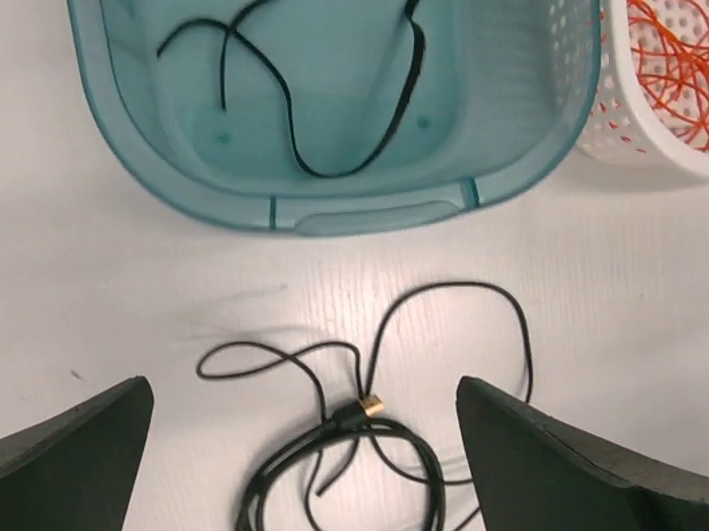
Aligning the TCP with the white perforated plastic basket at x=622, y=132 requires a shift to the right.
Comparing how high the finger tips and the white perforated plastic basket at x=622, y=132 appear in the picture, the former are lower.
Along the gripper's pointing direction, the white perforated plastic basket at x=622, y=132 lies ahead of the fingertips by 18.0cm.
